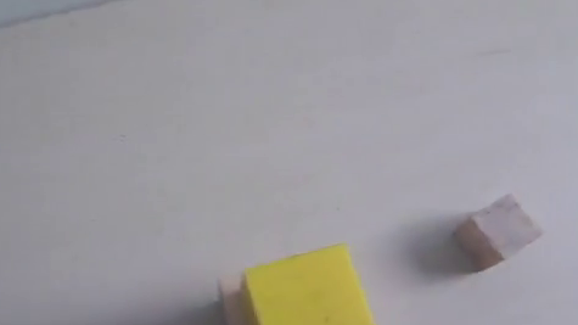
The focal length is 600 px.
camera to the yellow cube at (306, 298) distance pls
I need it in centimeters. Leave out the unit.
32.1
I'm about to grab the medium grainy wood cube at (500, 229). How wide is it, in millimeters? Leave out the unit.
51
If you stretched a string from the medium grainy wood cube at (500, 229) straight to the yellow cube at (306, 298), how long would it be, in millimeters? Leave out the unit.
202
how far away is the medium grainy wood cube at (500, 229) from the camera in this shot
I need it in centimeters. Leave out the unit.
44.7
